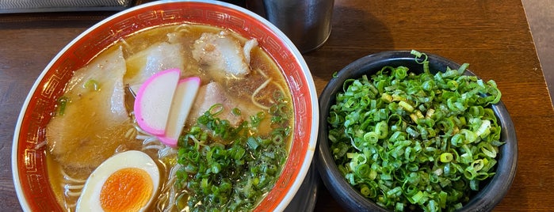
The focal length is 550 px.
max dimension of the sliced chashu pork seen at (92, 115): 8.5 cm
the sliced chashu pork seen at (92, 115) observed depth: 37.2 cm
